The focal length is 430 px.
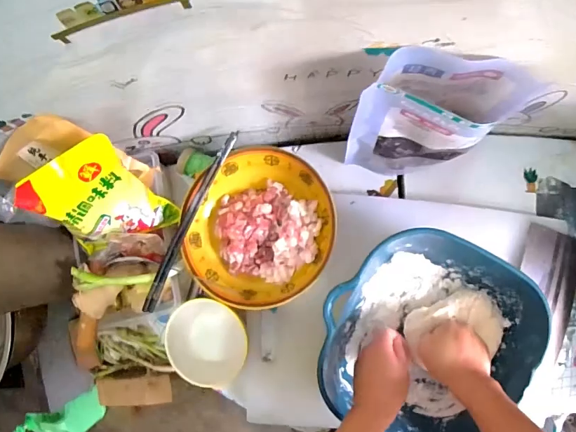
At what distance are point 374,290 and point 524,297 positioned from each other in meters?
0.193

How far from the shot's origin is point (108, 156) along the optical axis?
0.400 meters

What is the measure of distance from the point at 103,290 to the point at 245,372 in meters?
0.224

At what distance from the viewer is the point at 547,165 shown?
549 millimetres

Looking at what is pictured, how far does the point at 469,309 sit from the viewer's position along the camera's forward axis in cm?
50.3

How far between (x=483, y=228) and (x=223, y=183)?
342mm

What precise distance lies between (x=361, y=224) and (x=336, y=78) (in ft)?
0.743

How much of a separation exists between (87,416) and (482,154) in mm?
1222

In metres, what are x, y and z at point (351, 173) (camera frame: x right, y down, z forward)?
(0.083, -0.058, 0.576)

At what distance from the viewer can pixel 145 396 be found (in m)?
1.016

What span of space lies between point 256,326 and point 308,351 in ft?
0.259

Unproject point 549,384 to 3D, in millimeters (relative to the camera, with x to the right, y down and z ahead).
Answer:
(385, 241, 520)

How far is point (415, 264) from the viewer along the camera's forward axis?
54.1 centimetres

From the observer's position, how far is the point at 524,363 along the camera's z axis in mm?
453

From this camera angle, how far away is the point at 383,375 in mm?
422

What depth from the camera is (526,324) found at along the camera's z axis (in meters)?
0.468

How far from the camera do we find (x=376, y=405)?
393 mm

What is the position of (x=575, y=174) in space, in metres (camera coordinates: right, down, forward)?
(0.416, -0.083, 0.544)
